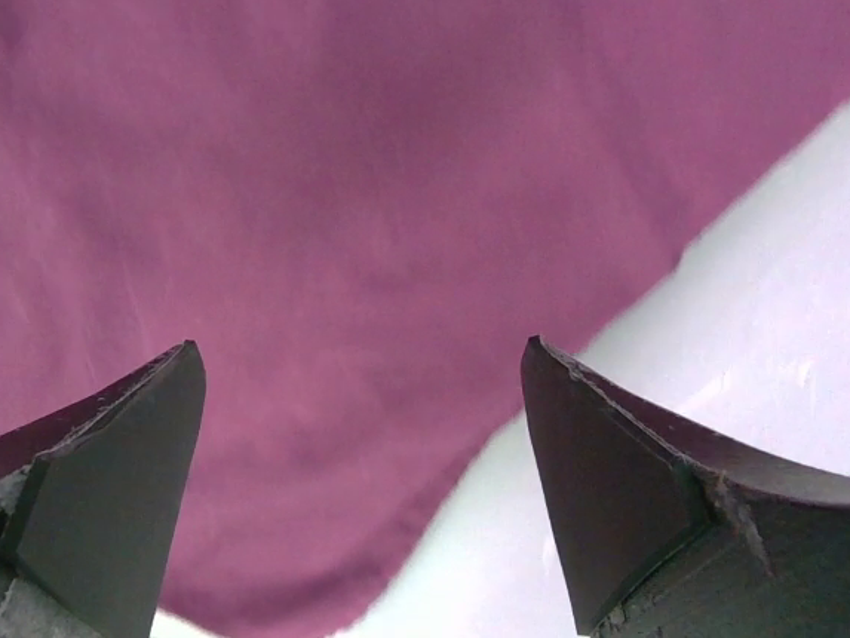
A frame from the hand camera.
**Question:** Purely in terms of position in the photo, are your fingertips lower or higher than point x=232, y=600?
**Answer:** higher

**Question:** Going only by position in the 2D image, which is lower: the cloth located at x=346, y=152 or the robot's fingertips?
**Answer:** the robot's fingertips

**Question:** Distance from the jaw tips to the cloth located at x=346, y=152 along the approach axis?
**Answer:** 9.0 centimetres

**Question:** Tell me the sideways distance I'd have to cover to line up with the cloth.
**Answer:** 0.6 centimetres left

